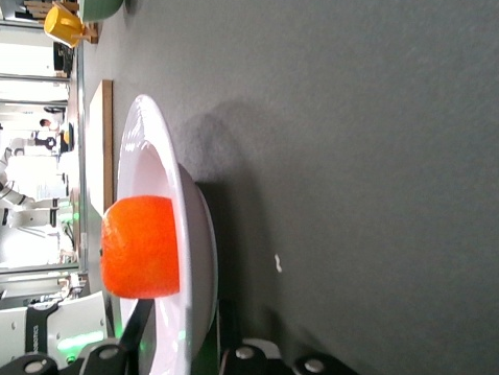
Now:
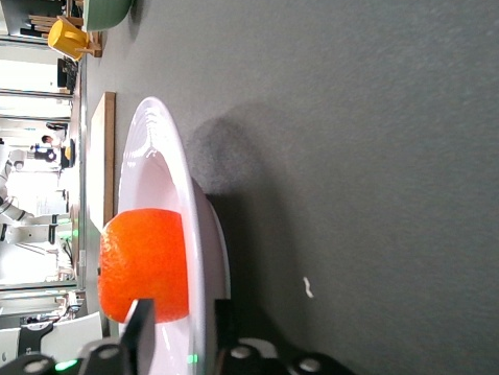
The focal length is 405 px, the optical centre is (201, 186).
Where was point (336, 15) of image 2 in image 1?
[299, 31]
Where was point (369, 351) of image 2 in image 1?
[322, 312]
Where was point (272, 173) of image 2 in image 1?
[251, 165]
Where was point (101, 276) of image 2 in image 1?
[103, 256]
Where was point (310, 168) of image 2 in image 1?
[280, 162]
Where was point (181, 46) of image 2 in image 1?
[172, 42]
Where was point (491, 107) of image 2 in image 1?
[403, 120]
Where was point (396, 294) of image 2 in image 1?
[341, 266]
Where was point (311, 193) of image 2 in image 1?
[280, 183]
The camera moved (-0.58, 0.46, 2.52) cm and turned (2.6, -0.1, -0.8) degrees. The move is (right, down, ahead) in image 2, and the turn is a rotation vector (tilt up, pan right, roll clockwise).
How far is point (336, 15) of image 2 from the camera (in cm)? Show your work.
Match in image 1: (299, 31)
Lens distortion: small
With the camera's turn undone = (299, 31) rotated by (-2.6, 0.1, 0.8) degrees = (300, 53)
Shift in y = 53 - 15 = 38 px
Pixels from centre = 53 - 186 = -133 px
Depth = (focal length * move down - pixels from centre * move ahead) / shift = (405 * 0.46 - (-133) * 2.52) / 38 = (186.3 - (-335.16)) / 38 = 521.46 / 38 = 13.7 cm
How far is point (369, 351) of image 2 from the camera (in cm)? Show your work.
Match in image 1: (322, 312)
Lens distortion: small
With the camera's turn undone = (322, 312) rotated by (-2.6, 0.1, 0.8) degrees = (323, 334)
Shift in x = 323 - 369 = -46 px
Pixels from centre = 323 - 201 = 122 px
Depth = (focal length * move right - pixels from centre * move ahead) / shift = (405 * (-0.58) - 122 * 2.52) / (-46) = (-234.9 - 307.44) / (-46) = -542.34 / (-46) = 11.8 cm
